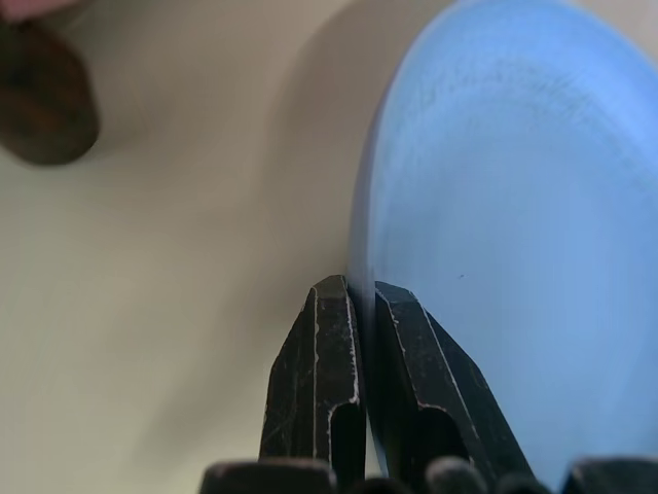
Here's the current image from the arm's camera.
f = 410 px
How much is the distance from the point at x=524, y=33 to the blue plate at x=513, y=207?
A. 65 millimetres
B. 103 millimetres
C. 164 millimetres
A. 65 millimetres
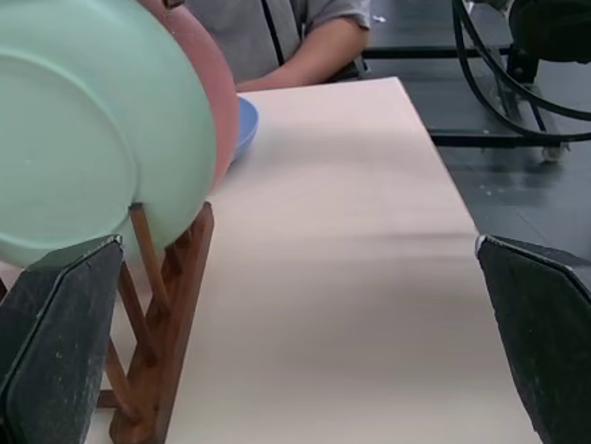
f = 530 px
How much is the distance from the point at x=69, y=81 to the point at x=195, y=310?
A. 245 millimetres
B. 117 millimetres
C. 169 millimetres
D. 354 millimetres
C. 169 millimetres
